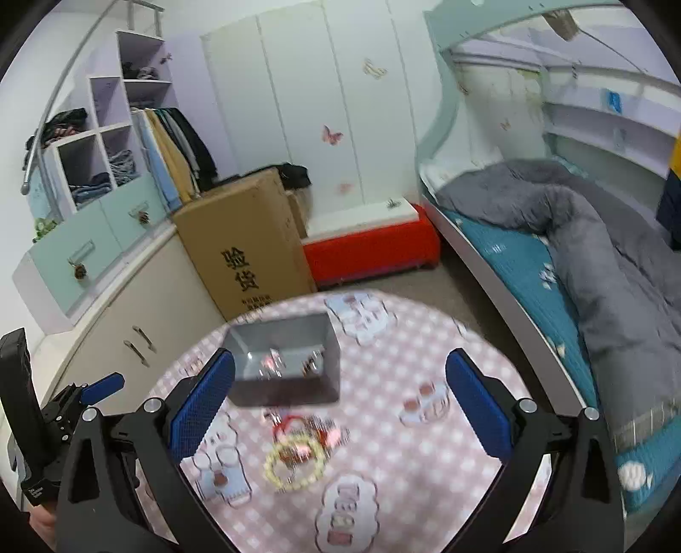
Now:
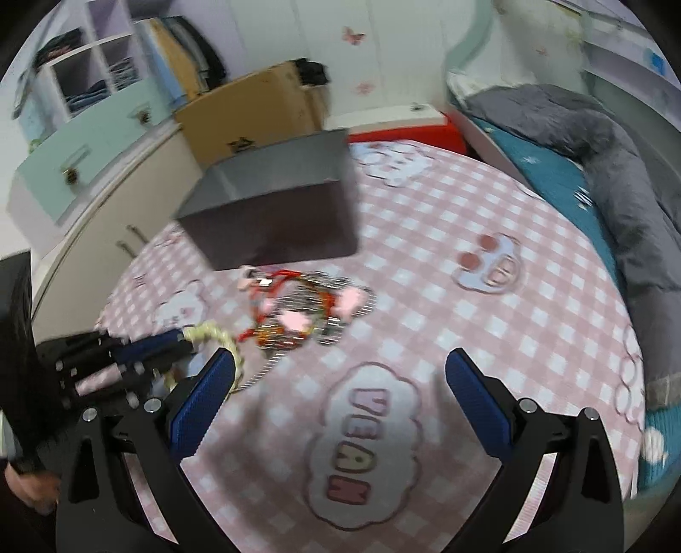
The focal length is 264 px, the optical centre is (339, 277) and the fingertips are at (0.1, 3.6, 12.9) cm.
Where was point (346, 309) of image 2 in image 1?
[332, 440]
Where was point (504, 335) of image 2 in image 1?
[430, 451]
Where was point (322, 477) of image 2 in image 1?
[325, 532]
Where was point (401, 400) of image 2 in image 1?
[366, 490]
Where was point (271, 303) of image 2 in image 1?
[284, 435]
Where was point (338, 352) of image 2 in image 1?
[329, 465]
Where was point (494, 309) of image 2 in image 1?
[425, 436]
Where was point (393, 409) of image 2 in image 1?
[362, 495]
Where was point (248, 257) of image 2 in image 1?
[263, 401]
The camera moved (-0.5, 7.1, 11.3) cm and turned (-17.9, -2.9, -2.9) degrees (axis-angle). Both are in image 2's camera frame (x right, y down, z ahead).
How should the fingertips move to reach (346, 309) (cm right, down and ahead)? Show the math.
In image 1: (332, 440)
Lens distortion: too large to triangulate
Depth by eye ≈ 16.4 cm
Right of the camera = (x − centre x) × depth / focal length = (346 − 339) × 16.4 / 264 = 0.4 cm
Down from the camera = (y − centre y) × depth / focal length = (309 − 277) × 16.4 / 264 = 2.0 cm
Offset = (right, down, depth) − fingertips = (0.4, 2.0, 16.4) − (0.1, 3.6, 12.9) = (0.3, -1.6, 3.5) cm
Between the fingers? no
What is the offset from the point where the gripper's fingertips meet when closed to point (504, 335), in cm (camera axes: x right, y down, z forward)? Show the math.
In image 1: (430, 451)
Lens distortion: noticeable, but triangulation still works here
Corrected for the turn = (430, 451) rotated by (17.9, 2.9, 2.9) degrees = (426, 356)
Disparity in x = 426 − 504 = -78 px
Pixels from centre = 426 − 339 = 87 px
Depth = (focal length × move right − pixels from centre × move ahead) / disparity = (264 × (-0.5) − 87 × 11.3) / (-78) = (-132 − 983.1) / (-78) = -1115.1 / (-78) = 14.3 cm
Right of the camera ≈ 10.6 cm
Down from the camera ≈ 3.8 cm
Offset = (right, down, depth) − fingertips = (10.6, 3.8, 14.3) − (0.1, 3.6, 12.9) = (10.5, 0.2, 1.4) cm
Between the fingers? no
